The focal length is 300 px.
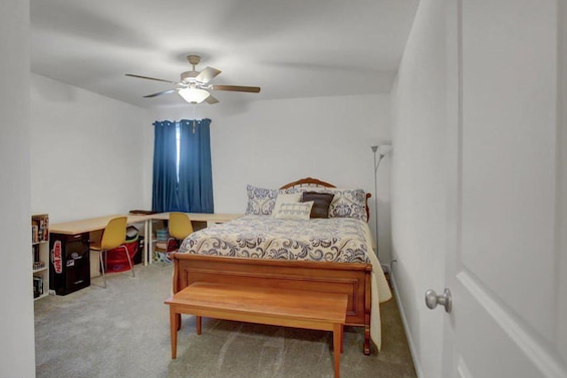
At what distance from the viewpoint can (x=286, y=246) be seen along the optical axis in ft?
7.99

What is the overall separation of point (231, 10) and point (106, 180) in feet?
11.1

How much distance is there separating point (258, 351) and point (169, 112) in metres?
4.09

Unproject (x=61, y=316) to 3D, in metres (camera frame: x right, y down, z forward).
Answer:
(-2.06, 1.18, 2.72)

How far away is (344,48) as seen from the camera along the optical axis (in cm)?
271

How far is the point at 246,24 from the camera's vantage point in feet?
7.44

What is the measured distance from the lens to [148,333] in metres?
2.45

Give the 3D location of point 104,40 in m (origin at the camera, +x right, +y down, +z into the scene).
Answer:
(-1.53, -1.27, 2.50)

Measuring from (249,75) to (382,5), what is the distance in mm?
1758

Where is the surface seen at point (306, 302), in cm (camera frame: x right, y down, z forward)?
(16, 79, 208)

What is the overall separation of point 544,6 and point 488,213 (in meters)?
0.36

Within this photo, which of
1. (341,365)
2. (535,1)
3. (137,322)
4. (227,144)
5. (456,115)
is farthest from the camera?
(227,144)

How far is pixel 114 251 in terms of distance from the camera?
4.08 metres

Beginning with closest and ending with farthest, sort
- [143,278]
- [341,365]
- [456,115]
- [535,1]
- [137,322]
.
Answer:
[535,1] < [456,115] < [341,365] < [137,322] < [143,278]

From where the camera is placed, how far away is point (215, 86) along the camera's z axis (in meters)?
2.93

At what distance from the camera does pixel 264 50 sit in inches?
108

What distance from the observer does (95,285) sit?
356 cm

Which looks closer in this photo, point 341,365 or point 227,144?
point 341,365

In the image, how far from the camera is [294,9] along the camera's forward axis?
2074mm

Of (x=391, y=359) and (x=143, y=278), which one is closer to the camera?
(x=391, y=359)

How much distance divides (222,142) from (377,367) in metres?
3.72

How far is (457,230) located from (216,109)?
176 inches

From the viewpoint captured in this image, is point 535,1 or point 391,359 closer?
point 535,1
